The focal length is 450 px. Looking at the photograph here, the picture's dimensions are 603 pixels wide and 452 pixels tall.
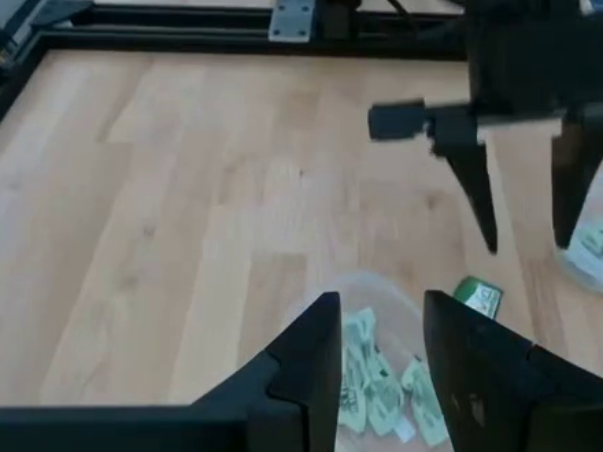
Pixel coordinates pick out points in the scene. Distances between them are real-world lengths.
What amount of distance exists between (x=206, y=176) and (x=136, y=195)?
0.224 feet

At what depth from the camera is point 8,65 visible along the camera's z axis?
528mm

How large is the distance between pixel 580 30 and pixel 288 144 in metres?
0.306

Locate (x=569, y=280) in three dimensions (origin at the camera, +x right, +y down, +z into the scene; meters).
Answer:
(0.230, 0.047, 0.362)

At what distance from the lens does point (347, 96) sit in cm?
50.9

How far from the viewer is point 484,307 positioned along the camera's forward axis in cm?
35.0

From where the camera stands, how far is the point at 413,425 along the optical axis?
0.308 metres

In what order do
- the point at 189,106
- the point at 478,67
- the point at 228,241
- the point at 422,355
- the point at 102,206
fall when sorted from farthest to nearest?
1. the point at 189,106
2. the point at 102,206
3. the point at 228,241
4. the point at 422,355
5. the point at 478,67

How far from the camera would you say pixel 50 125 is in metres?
0.504

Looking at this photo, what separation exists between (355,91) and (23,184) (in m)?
0.359

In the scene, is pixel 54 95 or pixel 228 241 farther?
pixel 54 95

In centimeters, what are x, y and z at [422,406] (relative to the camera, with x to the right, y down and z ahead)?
(8.8, 13.1, 31.4)

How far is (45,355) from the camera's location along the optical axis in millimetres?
356

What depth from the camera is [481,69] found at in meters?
0.236

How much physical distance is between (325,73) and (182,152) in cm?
19.7

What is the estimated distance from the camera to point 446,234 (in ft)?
1.299

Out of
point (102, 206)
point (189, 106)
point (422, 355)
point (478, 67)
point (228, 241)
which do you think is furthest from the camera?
point (189, 106)

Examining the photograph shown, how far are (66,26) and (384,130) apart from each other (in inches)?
20.26

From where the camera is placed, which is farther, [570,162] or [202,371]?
[202,371]

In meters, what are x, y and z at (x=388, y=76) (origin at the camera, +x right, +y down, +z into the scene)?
(0.105, -0.181, 0.527)

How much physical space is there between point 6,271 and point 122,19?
14.31 inches

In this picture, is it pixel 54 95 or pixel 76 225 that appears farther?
pixel 54 95

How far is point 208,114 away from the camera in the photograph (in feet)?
1.649
